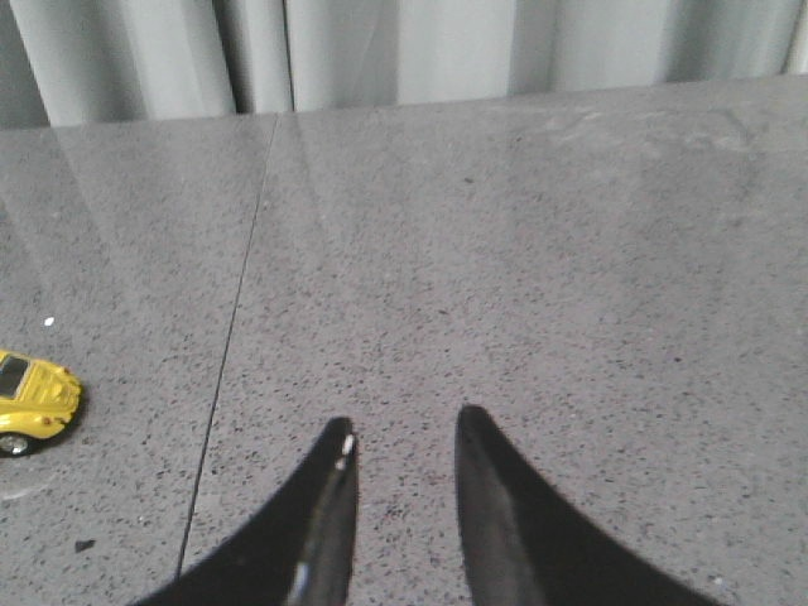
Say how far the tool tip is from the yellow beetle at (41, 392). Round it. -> about 0.24 m
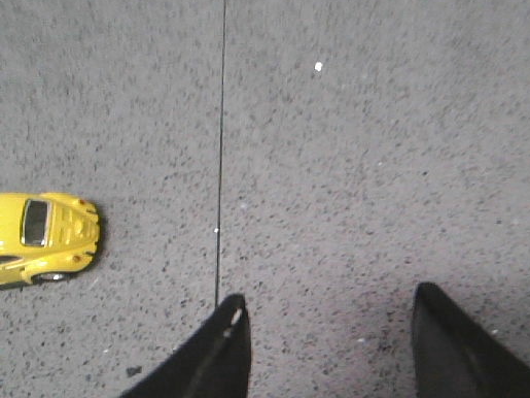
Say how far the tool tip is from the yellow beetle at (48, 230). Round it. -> about 0.20 m
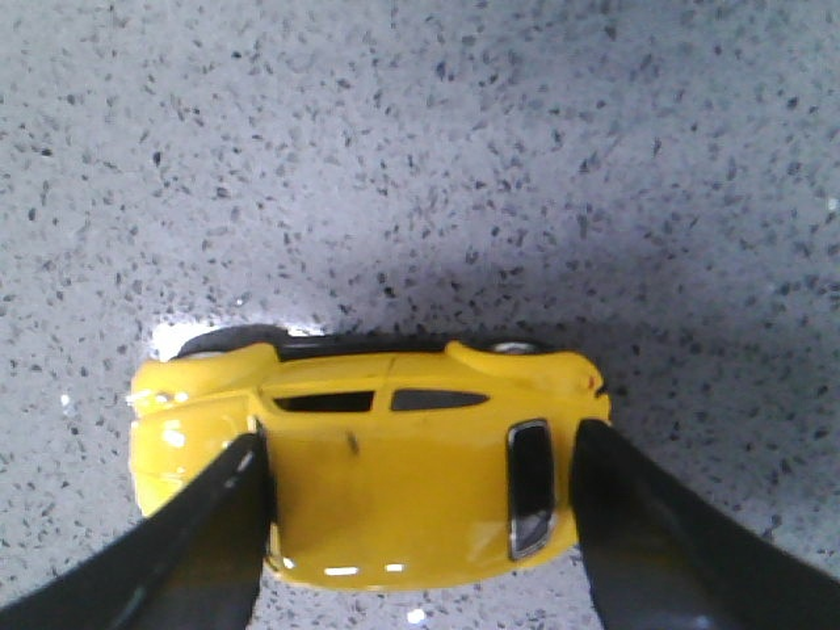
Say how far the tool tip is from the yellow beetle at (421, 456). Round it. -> about 0.01 m
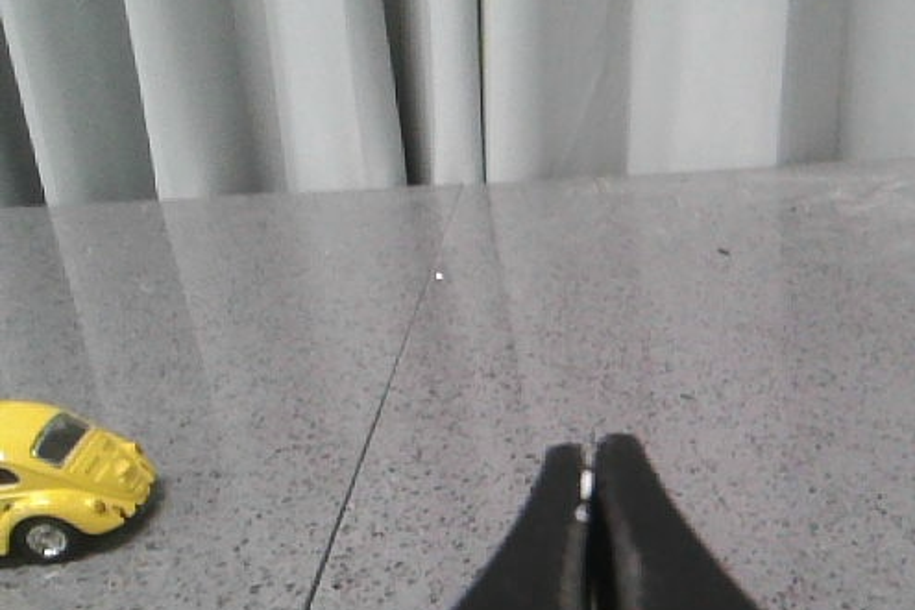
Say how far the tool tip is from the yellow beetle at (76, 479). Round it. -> about 0.24 m
